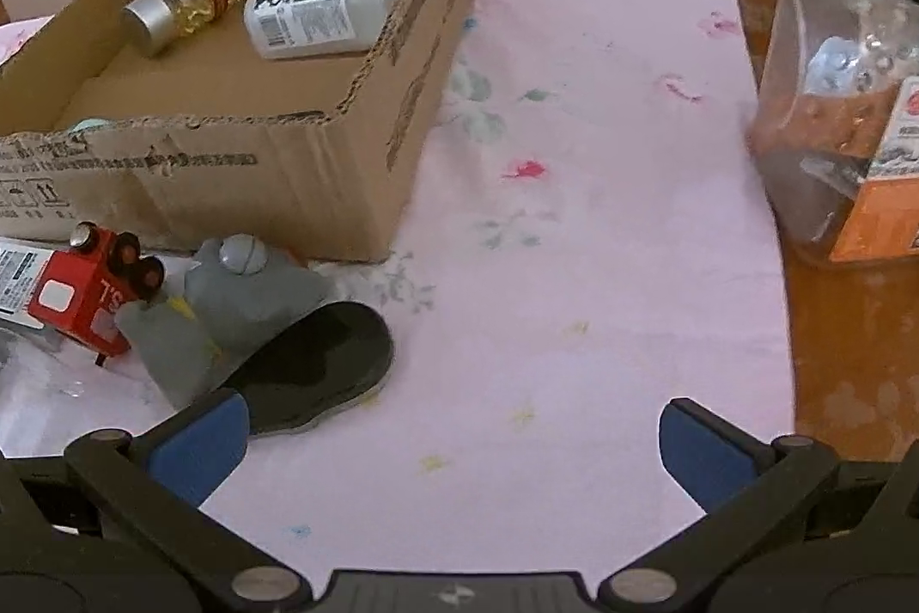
Q1. In the image, should the brown cardboard box seen at (222, 139) move up or down to reach the grey soft-looking toy?
A1. Down.

Q2. Considering only the vertical axis of the image, is the grey soft-looking toy down or up from the silver cap seen at (150, 23)?
A2. Down.

Q3. With respect to the camera, is the brown cardboard box seen at (222, 139) moved farther or closer when it's brought to the silver cap seen at (150, 23)?
A3. Farther.

Q4. depth check: moving the silver cap seen at (150, 23) to the grey soft-looking toy, does it go closer to the camera or farther from it?
A4. Closer.

Q5. If the fingers spread to 0.07 meters, is the grey soft-looking toy narrow enough for them?
A5. Yes.

Q6. left or right: which way should the grey soft-looking toy move to be centred horizontally in the shot?
A6. Right.

